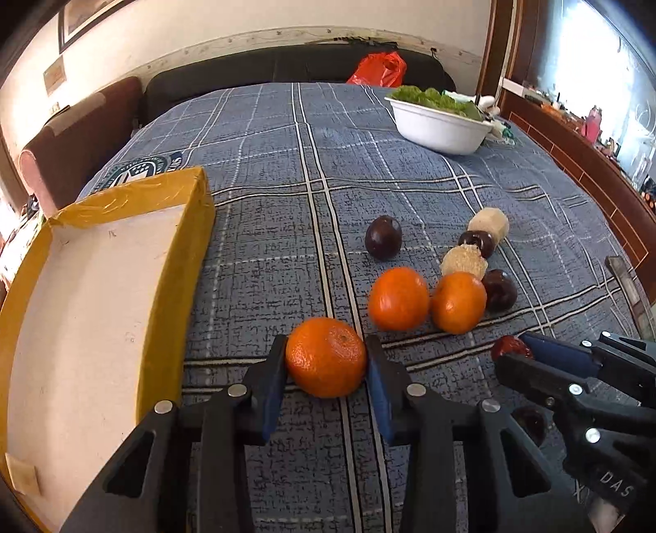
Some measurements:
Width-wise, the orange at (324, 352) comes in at 35 mm.
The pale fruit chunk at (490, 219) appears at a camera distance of 167 mm.
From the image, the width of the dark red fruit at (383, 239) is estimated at 24 mm.
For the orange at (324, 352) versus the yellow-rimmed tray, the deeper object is the yellow-rimmed tray.
